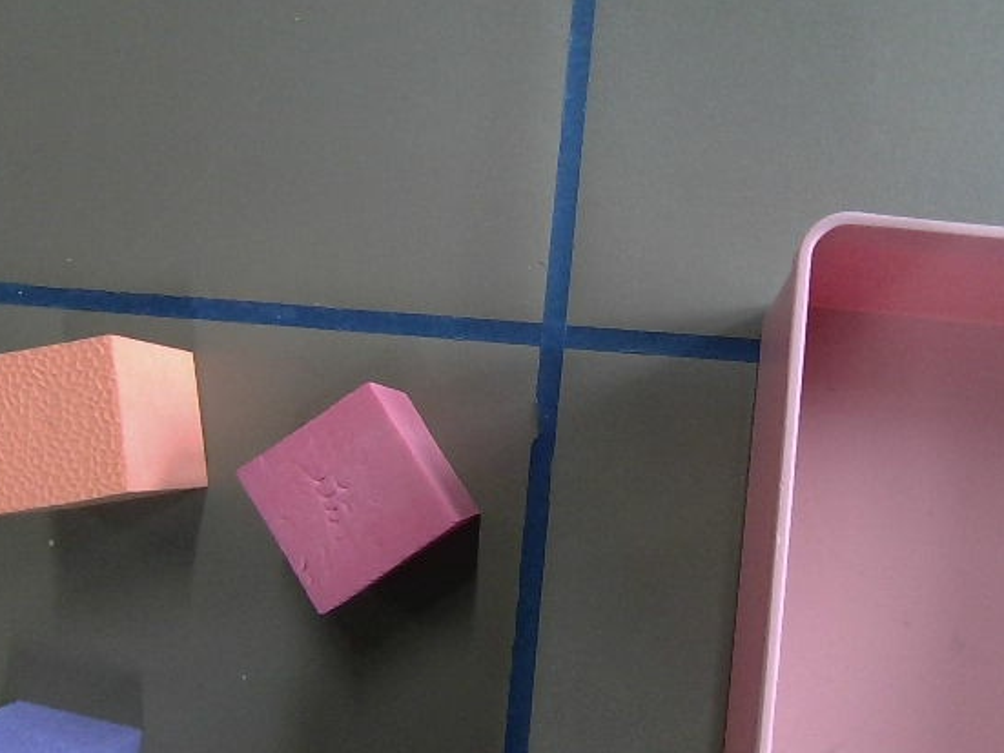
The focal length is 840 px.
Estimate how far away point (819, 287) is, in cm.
32.2
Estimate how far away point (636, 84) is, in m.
0.367
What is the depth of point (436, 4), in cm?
37.8
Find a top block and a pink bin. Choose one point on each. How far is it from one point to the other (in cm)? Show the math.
Top block: pixel (88, 420), depth ~ 31.3 cm
Pink bin: pixel (922, 664), depth ~ 33.5 cm
Offset in the image plane ~ 33.6 cm
Depth offset = 33.5 - 31.3 = 2.2 cm
Straight-line distance = sqrt(offset in the image plane**2 + depth offset**2) = sqrt(33.6**2 + 2.2**2) = 33.7 cm
